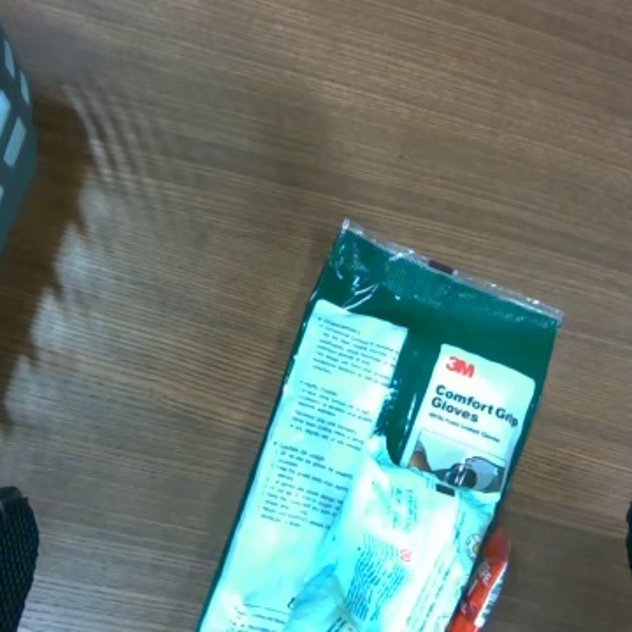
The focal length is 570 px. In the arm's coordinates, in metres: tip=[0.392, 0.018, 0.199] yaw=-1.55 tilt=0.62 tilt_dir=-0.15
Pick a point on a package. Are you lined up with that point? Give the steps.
Package: pixel (415, 374)
Spot straight below the gripper: (282, 440)
Offset right in the image ~ 0.069 m
Offset up in the image ~ 0.034 m
Image right, in the arm's axes = (cos(yaw), sin(yaw)) = (cos(-1.55), sin(-1.55)) = (0.021, -1.000)
Image up, in the arm's axes = (-sin(yaw), cos(yaw)) = (1.000, 0.021)
Move = offset right * image right + offset up * image up = 0.069 * (0.021, -1.000) + 0.034 * (1.000, 0.021) = (0.035, -0.068) m
Goal = tip + move = (0.392, 0.018) + (0.035, -0.068) = (0.427, -0.050) m
Length of the move = sqrt(0.035**2 + (-0.068)**2) = 0.076 m
Lined up (within 0.02 m)? 0.076 >= 0.02, so no
